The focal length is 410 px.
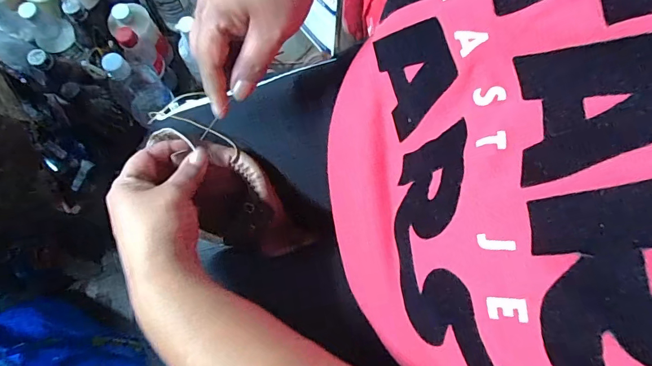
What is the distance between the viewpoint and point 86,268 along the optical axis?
73.4 cm

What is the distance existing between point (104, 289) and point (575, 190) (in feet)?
2.674

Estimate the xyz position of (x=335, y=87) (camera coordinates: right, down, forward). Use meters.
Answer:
(0.009, -0.088, 0.372)

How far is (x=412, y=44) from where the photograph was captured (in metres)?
0.195

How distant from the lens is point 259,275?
383 mm

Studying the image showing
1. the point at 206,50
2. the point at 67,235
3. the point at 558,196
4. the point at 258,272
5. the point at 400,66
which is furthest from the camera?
the point at 67,235

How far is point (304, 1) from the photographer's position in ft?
0.938

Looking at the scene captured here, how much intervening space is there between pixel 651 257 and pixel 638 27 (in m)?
0.072

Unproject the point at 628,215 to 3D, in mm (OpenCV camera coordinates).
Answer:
(90, 10, 120)

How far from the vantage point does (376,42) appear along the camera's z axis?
0.222 m

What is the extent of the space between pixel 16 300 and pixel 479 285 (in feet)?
2.691

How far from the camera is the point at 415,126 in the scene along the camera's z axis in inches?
8.20

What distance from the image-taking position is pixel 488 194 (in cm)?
15.2

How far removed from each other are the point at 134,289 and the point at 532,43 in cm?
25.8

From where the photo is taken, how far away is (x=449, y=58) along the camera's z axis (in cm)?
17.9

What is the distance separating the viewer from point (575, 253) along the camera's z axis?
0.418 feet

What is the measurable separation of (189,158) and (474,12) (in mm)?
249

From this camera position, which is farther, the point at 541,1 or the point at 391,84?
the point at 391,84

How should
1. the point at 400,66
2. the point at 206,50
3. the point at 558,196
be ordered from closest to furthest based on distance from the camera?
1. the point at 558,196
2. the point at 400,66
3. the point at 206,50

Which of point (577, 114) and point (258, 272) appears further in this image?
point (258, 272)

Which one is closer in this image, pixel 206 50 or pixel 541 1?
pixel 541 1

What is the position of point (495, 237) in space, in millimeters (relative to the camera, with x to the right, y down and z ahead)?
(62, 20, 147)

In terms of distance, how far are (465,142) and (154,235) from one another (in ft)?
0.680
